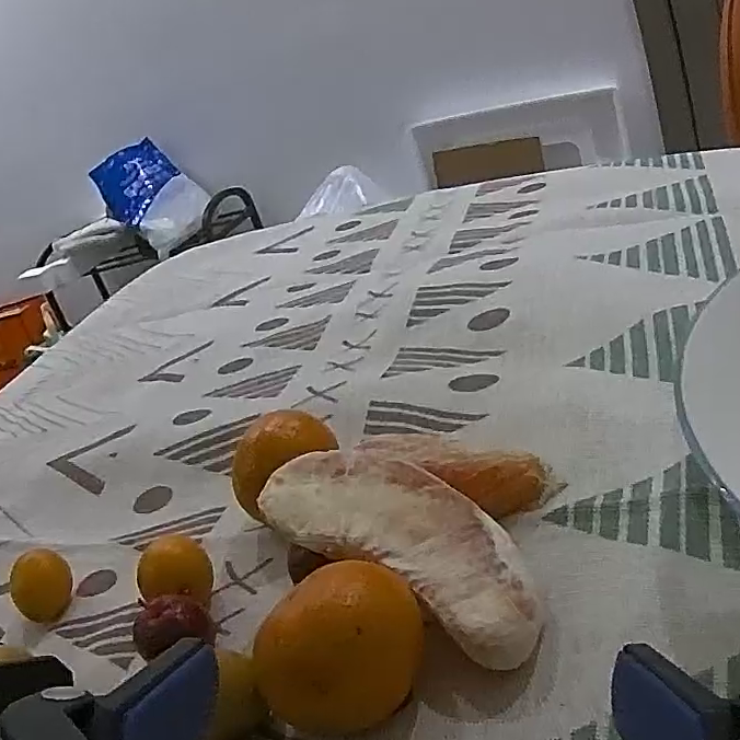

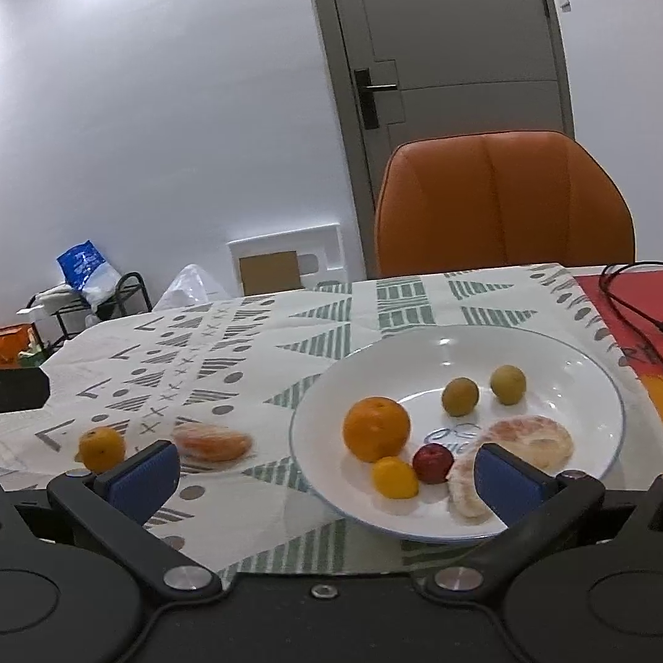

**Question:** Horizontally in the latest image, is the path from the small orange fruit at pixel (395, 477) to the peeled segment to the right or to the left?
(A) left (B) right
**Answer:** B

